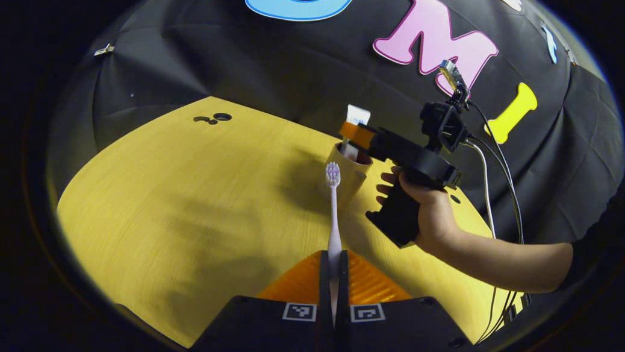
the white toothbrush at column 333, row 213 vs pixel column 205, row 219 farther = pixel column 205, row 219
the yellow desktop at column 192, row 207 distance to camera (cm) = 23
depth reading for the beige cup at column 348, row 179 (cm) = 29
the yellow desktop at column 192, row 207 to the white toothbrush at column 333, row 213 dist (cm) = 20
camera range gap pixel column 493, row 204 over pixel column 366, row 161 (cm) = 30
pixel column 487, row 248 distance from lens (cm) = 13
